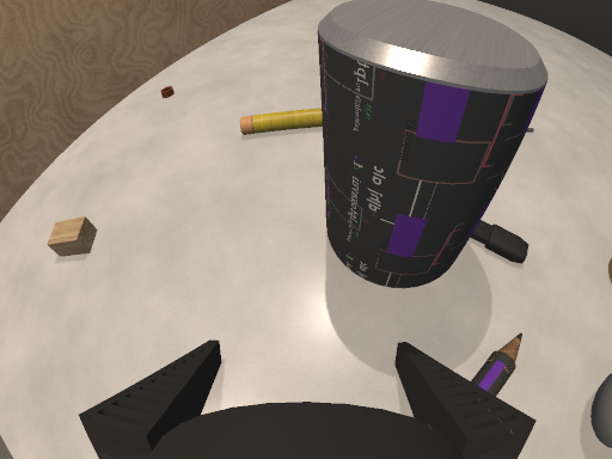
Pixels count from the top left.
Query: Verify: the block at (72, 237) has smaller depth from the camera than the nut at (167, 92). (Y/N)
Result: Y
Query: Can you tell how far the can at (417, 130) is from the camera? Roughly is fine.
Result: 7 cm
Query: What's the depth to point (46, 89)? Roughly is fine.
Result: 28 cm
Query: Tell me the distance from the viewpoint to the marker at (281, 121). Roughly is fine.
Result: 21 cm
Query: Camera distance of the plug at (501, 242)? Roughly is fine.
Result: 14 cm
